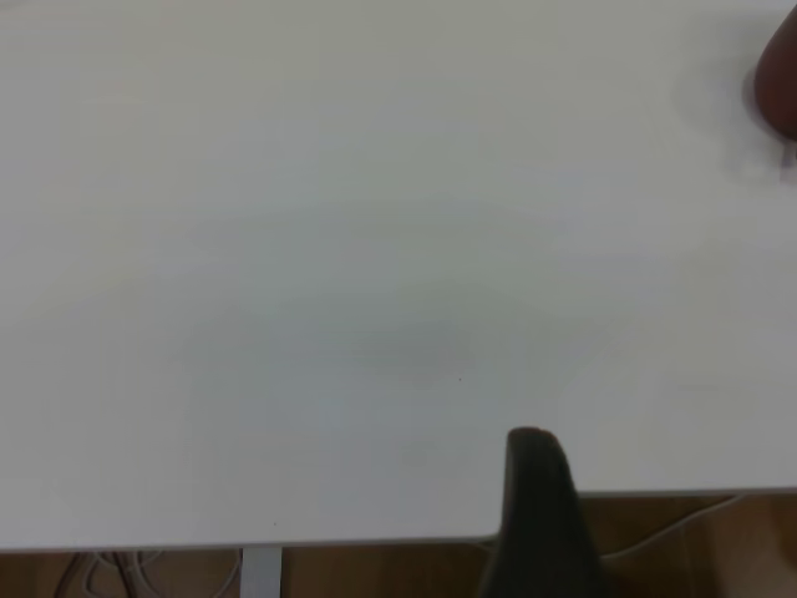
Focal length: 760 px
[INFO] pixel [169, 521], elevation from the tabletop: 0.0 cm.
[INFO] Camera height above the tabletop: 47.0 cm.
